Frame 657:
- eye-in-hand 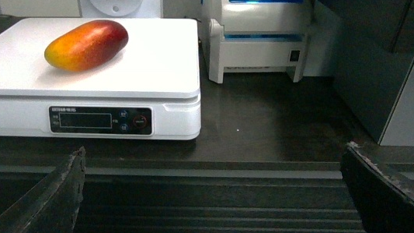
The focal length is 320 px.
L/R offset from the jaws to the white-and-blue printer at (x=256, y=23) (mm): right: 109
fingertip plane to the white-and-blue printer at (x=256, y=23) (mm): 423
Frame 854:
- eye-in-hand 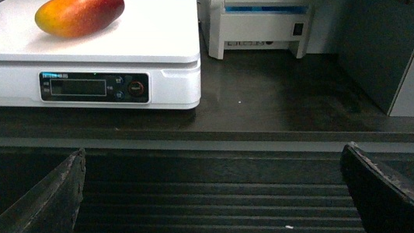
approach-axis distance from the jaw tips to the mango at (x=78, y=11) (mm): 295
